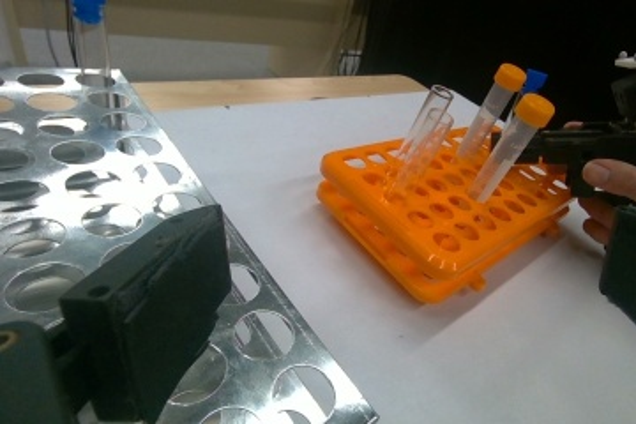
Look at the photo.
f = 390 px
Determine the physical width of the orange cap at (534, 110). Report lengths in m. 0.020 m.
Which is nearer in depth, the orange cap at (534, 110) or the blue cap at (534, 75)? The orange cap.
